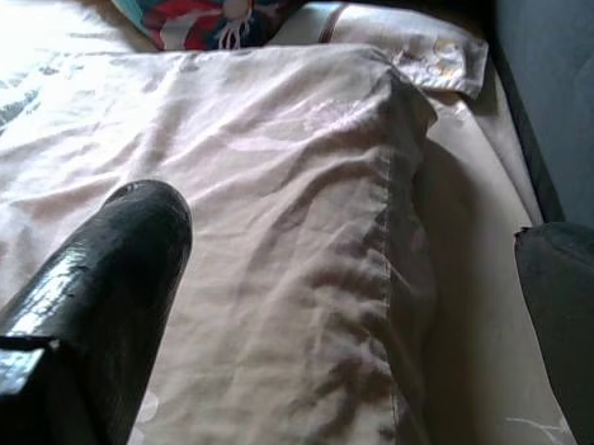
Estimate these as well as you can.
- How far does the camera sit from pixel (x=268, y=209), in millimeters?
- 300 mm
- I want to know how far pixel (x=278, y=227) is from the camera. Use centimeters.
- 28.6 cm
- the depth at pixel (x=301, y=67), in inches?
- 17.0 in
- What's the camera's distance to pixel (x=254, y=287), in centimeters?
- 25.5 cm
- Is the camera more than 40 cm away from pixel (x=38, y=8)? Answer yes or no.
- yes
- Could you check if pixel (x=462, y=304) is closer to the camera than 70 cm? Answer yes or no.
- yes
